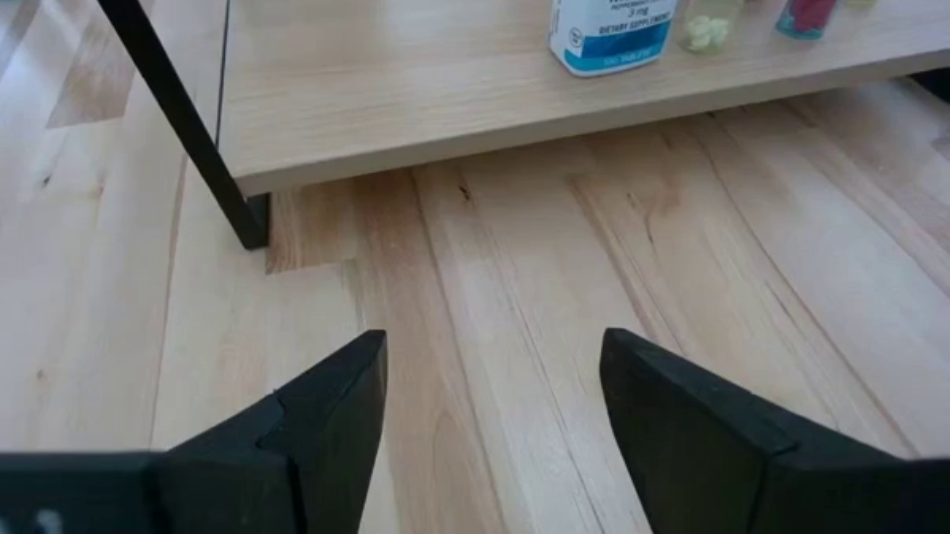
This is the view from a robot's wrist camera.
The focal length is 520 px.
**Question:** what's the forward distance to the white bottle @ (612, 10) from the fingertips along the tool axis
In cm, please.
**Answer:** 14.5

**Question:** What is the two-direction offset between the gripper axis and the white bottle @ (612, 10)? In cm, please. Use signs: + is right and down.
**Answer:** [+5.5, -7.9]

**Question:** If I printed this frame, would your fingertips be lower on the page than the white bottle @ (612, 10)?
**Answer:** yes

